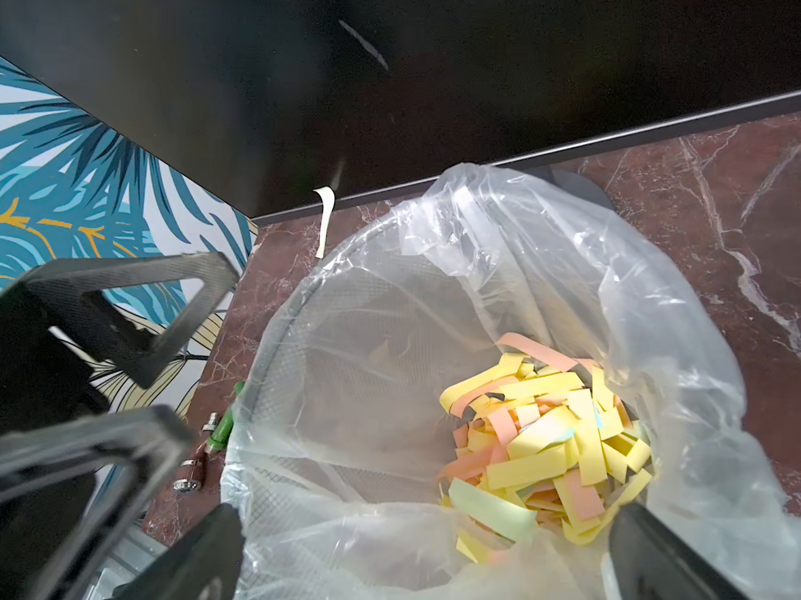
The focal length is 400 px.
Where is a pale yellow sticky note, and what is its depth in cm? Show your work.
Position in the image: (561, 382)
Opposite edges: (500, 393), (579, 379)
Size in the image = sqrt((579 - 500)^2 + (393 - 379)^2) = 80 px
Real size: about 7.3 cm
Distance = focal length * real size / size in the image = 400 * 7.3 / 80 = 36.5 cm
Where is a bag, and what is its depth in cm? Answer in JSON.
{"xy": [491, 257], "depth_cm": 22.6}
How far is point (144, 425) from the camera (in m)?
0.097
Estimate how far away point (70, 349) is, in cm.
17.8
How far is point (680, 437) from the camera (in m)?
0.127
